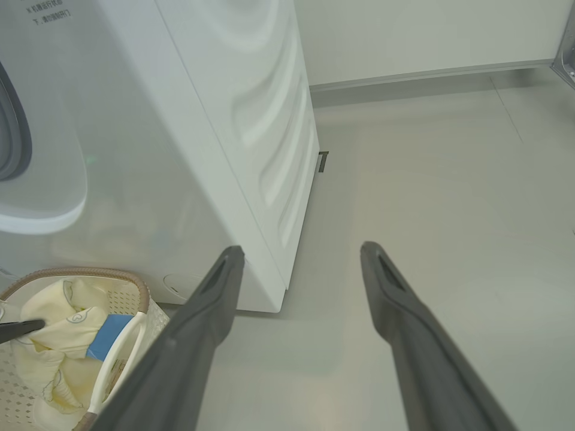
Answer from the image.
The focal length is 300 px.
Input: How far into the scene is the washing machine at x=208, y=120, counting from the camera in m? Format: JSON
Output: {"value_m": 0.271}
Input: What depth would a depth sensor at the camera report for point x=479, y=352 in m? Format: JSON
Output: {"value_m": 0.375}
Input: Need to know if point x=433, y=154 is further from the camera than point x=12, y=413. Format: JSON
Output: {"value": true}
